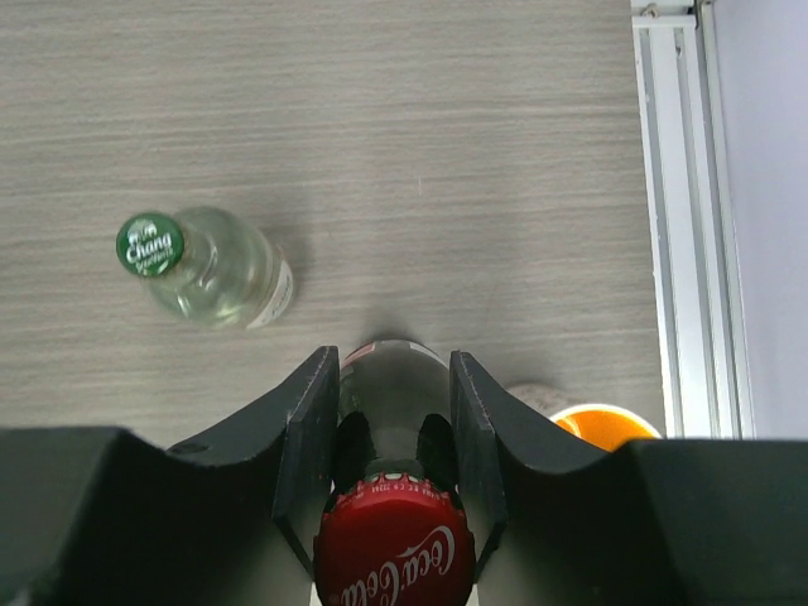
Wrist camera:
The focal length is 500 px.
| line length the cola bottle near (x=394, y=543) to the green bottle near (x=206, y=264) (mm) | 172 |
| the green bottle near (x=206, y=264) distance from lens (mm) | 221 |
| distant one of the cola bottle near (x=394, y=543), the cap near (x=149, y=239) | cap |
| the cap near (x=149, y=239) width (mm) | 26 |
